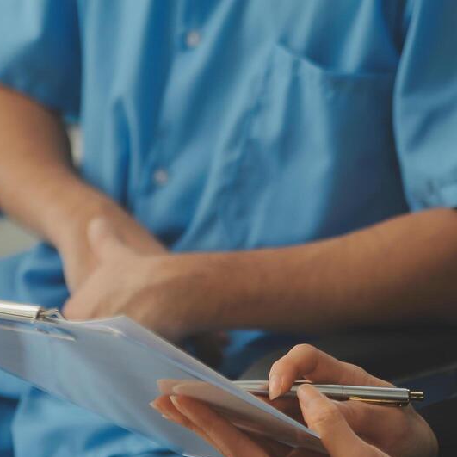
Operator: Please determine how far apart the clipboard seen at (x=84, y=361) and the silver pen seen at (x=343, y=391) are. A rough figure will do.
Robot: about 0.2 m
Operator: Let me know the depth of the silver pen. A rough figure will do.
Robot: about 1.2 m
